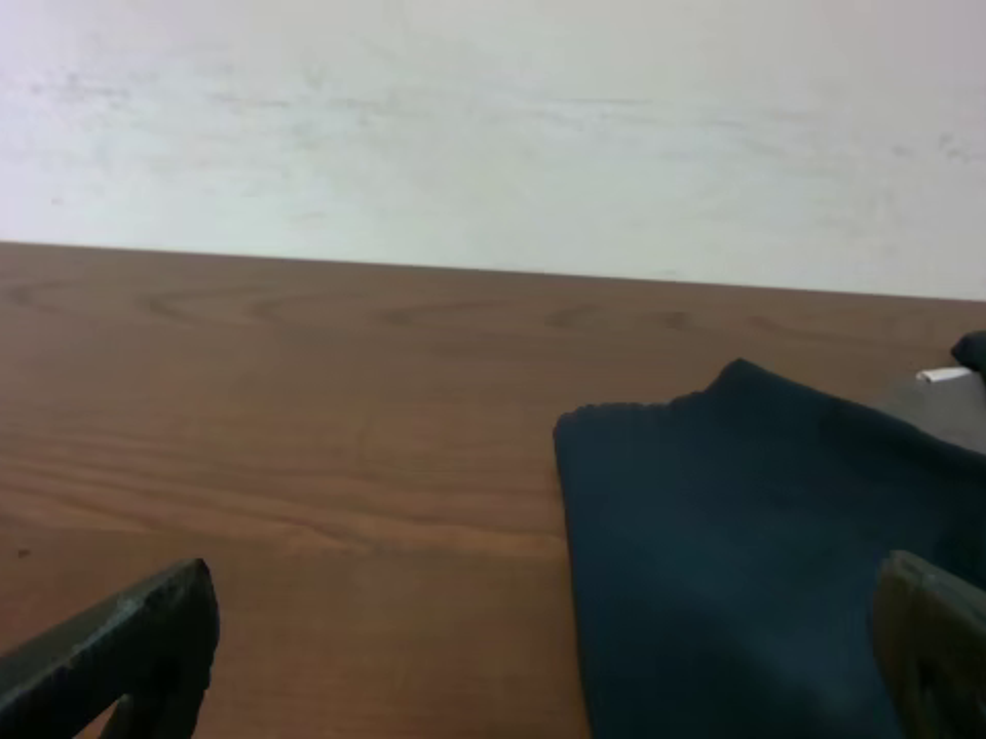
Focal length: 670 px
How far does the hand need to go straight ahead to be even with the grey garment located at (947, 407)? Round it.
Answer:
Approximately 29 cm.
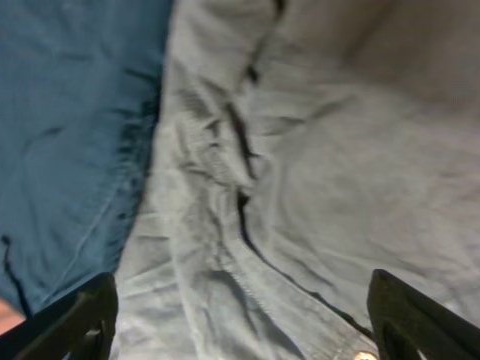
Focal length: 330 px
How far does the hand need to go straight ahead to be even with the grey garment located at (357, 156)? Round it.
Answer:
Approximately 11 cm.
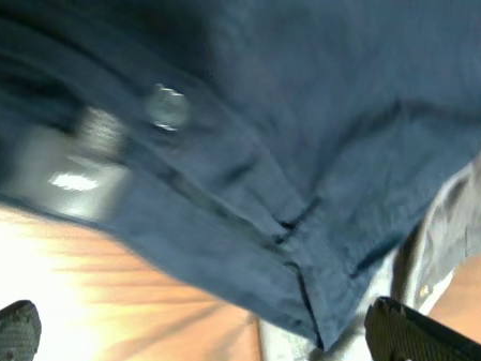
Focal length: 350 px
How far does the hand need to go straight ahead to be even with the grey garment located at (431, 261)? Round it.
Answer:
Approximately 24 cm.
